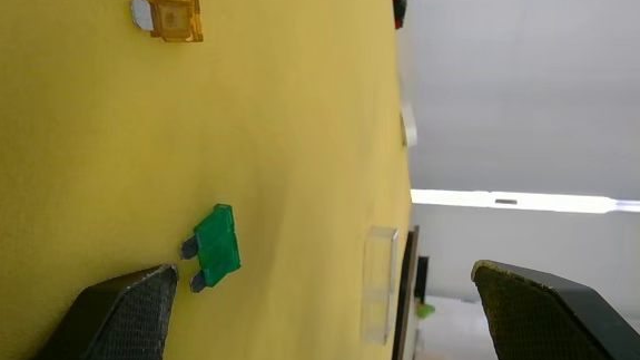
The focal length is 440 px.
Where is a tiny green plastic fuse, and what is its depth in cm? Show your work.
Pixel: (217, 245)
Opposite edges: (204, 217), (215, 285)
Apparent span = sqrt((215 - 204)^2 + (285 - 217)^2) = 69 px
Physical span ≈ 1.8 cm
Distance = focal length * physical span / apparent span = 440 * 1.8 / 69 = 11.5 cm
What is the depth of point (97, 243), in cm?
7.9
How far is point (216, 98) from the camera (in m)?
0.12
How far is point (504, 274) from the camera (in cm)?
8.6
